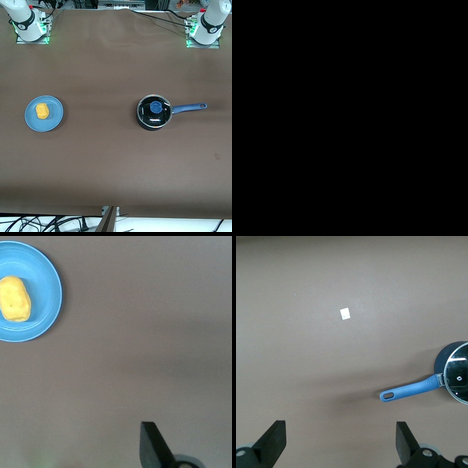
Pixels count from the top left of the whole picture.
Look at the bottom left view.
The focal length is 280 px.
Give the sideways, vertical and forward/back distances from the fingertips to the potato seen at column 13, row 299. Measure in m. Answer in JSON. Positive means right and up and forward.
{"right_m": -0.108, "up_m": 0.068, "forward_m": 0.369}
